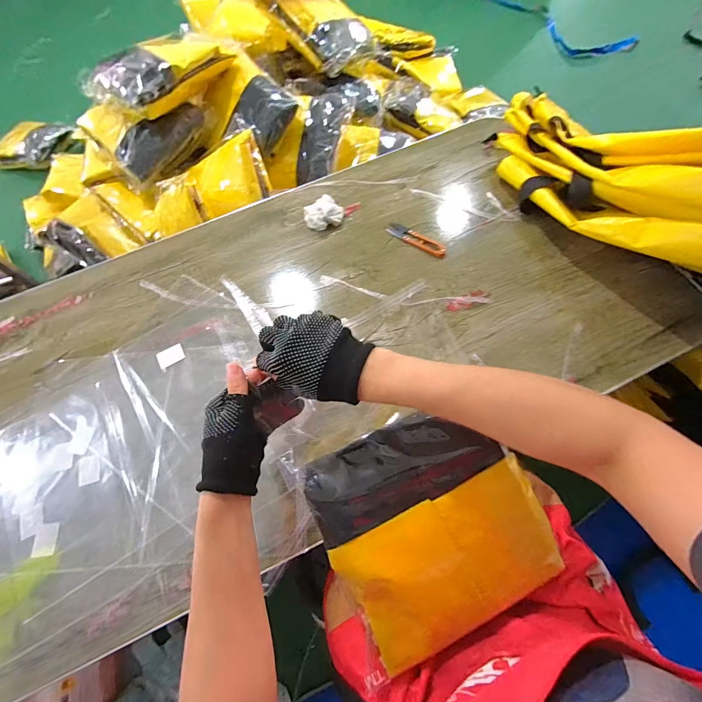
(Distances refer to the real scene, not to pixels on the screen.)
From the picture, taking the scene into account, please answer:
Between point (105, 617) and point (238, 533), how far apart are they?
26.7cm

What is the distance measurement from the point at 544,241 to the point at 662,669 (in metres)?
0.56

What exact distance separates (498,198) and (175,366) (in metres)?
0.64

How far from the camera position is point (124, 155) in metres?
0.84

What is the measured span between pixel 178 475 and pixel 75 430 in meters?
0.19

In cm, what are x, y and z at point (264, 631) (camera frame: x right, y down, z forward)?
(-7.8, 25.2, 30.7)

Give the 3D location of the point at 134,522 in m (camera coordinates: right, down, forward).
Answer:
(-0.287, 0.227, 0.453)

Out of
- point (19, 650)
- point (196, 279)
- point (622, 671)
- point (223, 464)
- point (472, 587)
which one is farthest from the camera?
point (196, 279)

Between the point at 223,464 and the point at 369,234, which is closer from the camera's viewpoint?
the point at 223,464

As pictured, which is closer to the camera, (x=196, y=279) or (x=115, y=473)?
(x=115, y=473)

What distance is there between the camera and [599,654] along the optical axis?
0.22 m

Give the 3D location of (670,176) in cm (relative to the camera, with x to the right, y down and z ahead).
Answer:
(40.5, -22.2, 43.4)

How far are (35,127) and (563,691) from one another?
231.6 centimetres

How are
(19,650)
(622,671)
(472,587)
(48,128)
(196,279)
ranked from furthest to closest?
(48,128) > (196,279) > (19,650) > (472,587) > (622,671)

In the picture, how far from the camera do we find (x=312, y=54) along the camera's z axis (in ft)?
2.98

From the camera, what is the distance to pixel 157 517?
1.483ft

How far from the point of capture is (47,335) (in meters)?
0.59

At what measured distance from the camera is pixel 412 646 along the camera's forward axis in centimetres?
37.6

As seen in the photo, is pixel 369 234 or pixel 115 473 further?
pixel 369 234

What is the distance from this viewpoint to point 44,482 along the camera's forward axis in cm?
48.3

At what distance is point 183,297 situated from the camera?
23.42 inches

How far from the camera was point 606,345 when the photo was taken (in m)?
0.51

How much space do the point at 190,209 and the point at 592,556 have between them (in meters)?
0.87
